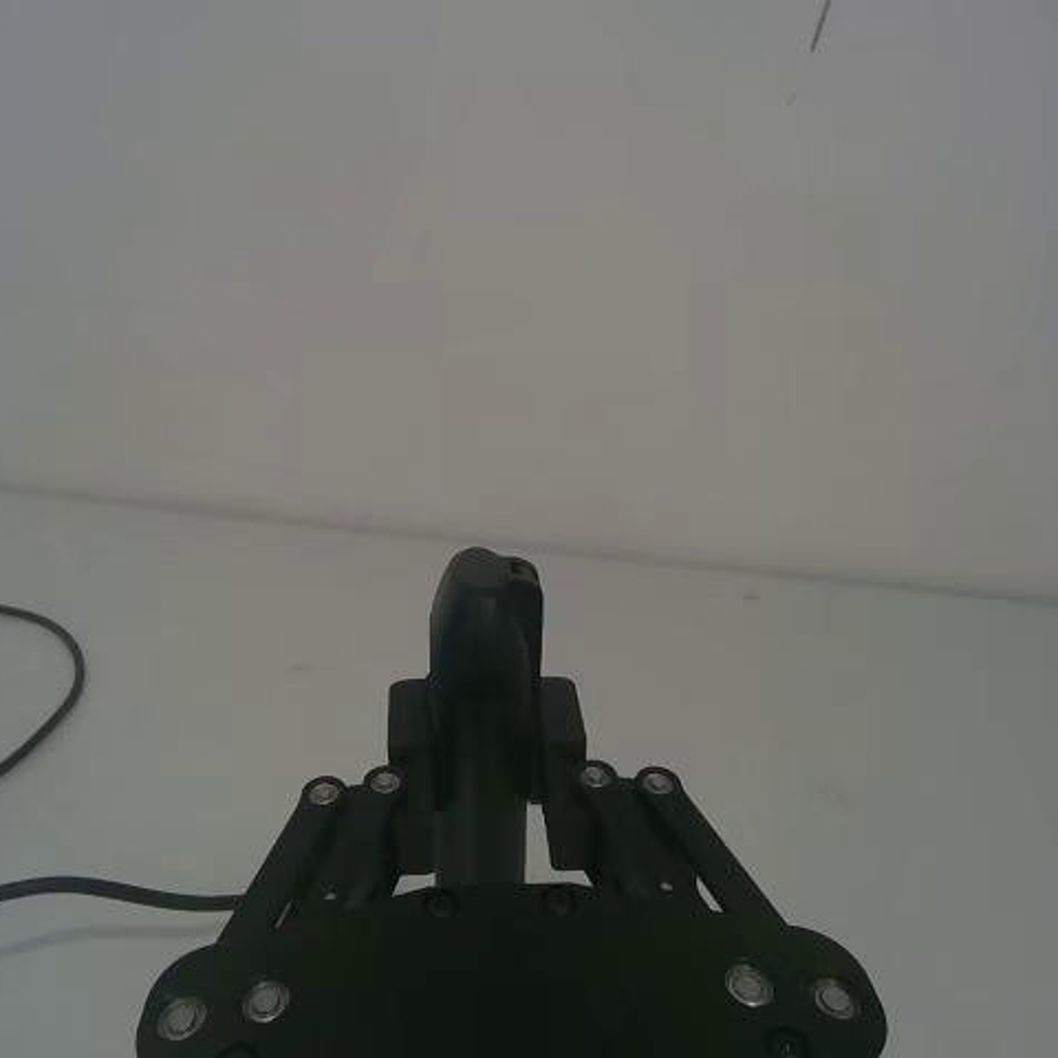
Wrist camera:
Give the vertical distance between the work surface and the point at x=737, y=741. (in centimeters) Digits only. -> 0.0
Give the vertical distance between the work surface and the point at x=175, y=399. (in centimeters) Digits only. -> 7.8
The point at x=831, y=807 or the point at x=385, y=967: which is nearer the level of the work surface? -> point at x=831, y=807
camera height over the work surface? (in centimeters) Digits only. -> 25.9
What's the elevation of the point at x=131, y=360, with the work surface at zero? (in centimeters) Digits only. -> 10.3
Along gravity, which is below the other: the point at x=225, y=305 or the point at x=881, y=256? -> point at x=225, y=305
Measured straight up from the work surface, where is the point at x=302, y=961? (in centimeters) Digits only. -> 18.1
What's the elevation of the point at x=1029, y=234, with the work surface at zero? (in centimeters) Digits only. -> 21.0
